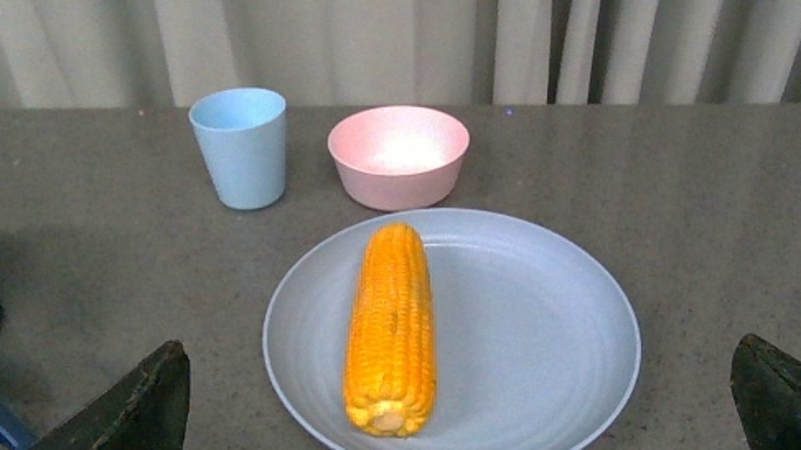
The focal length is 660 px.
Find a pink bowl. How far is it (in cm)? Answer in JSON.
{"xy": [398, 152], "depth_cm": 59.9}
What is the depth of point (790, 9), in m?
0.644
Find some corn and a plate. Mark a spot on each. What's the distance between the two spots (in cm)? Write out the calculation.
Corn: pixel (391, 358), depth ≈ 34.6 cm
Plate: pixel (538, 325), depth ≈ 42.2 cm
Gap across the image ≈ 9.3 cm
Depth gap = 42.2 − 34.6 = 7.6 cm
Straight-line distance = √(gap across the image² + depth gap²) = √(9.3² + 7.6²) = 12.0 cm
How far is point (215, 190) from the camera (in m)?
0.571
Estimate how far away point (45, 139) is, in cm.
65.4
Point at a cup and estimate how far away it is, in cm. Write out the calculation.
Position in the image: (233, 152)
Edges: (238, 88), (238, 208)
Apparent size = 208 − 88 = 120 px
Physical size ≈ 10.0 cm
Depth = focal length × physical size ÷ apparent size = 660 × 10.0 ÷ 120 = 55.0 cm
